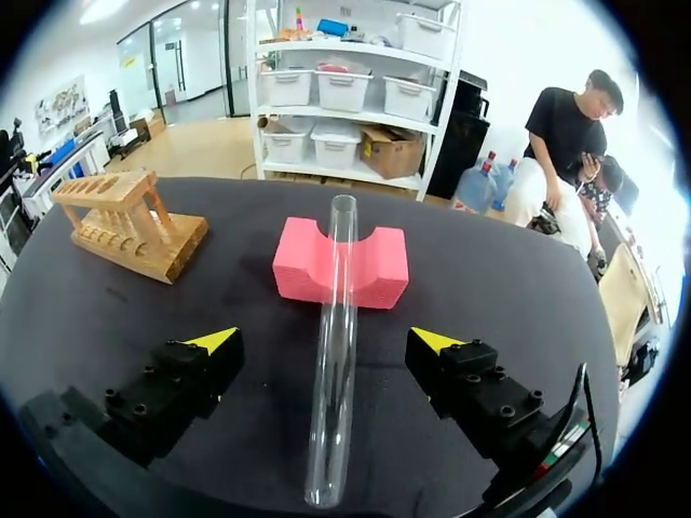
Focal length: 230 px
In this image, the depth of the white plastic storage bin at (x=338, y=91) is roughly 0.991 metres.
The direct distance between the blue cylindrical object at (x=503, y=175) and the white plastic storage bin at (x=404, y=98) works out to 0.999 metres.
